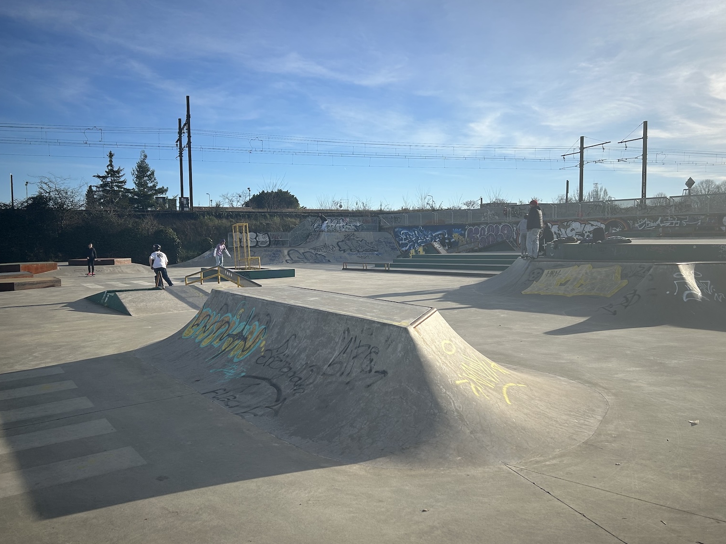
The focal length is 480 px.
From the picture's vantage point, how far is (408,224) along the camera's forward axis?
38982 millimetres

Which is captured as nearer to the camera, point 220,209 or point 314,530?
point 314,530

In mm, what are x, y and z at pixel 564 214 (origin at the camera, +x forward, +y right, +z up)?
(30739, 12645, 3598)

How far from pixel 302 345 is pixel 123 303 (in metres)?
8.31

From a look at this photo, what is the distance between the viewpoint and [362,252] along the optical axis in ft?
122

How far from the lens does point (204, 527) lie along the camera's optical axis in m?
2.81

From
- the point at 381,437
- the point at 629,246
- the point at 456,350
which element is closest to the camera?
the point at 381,437

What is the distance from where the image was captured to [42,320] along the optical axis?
35.8 ft

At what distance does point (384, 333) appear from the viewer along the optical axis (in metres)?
4.72

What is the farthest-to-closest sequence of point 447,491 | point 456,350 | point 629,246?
1. point 629,246
2. point 456,350
3. point 447,491

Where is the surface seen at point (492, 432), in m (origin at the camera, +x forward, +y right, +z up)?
(4.01, 1.06, -1.32)

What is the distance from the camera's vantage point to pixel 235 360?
6274mm

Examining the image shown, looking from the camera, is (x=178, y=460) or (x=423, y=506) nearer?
(x=423, y=506)

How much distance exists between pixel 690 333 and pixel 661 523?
7014 millimetres

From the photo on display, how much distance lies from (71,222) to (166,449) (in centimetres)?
3631

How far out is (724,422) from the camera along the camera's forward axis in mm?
4496

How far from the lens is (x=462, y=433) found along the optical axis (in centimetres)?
393

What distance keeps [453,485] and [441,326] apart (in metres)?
2.12

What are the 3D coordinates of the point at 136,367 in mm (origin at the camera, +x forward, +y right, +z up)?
(6801, -3223, -1363)

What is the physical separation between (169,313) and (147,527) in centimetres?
968

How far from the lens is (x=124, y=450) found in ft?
13.0

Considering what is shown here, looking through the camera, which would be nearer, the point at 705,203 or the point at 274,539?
the point at 274,539

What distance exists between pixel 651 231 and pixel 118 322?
2756cm
